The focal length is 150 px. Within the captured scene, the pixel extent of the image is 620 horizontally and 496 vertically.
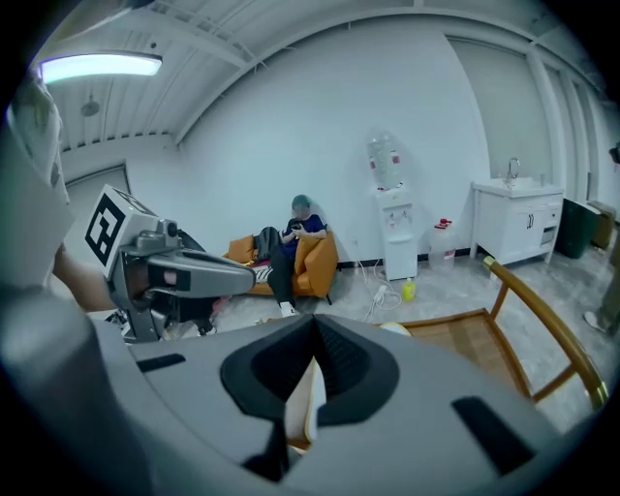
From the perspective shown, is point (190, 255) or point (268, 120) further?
point (268, 120)

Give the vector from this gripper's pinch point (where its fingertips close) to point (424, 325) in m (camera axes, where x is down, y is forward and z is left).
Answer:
(0.152, 0.175, -0.284)

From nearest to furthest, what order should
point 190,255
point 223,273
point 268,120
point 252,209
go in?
point 223,273, point 190,255, point 268,120, point 252,209

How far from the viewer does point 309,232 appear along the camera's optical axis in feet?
4.78

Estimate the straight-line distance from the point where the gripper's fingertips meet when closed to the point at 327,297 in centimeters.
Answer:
127.7

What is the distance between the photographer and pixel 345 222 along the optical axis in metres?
1.54

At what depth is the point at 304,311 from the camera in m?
1.32

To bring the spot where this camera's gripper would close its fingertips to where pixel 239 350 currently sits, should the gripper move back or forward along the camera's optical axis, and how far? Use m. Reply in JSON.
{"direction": "back", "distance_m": 0.052}

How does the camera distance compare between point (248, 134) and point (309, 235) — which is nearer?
point (309, 235)

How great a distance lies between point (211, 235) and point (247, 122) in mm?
1986

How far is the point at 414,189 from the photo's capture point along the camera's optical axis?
1.17 metres

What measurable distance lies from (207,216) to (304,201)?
1.94 meters

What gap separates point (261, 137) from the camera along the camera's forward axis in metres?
1.40

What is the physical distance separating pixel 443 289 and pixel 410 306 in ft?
1.22

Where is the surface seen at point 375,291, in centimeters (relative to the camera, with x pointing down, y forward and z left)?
(46.1, 128.9, -58.8)

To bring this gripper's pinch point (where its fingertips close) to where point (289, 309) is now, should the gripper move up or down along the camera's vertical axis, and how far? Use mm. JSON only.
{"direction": "down", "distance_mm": 445}

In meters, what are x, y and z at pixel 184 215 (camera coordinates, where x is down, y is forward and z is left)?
(-0.596, 2.479, 2.794)

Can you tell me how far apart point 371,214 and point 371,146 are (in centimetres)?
64.8

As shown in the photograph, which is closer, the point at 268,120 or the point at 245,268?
the point at 245,268

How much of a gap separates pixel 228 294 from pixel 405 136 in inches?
63.53

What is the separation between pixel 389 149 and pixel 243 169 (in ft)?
5.47

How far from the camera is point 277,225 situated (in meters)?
1.82

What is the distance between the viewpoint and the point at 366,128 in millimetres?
1077

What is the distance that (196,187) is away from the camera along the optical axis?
2.05 metres

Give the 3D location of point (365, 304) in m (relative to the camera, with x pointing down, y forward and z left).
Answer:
(0.547, 1.187, -0.458)

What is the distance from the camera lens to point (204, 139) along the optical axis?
1.64m

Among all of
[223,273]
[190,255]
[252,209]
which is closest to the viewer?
[223,273]
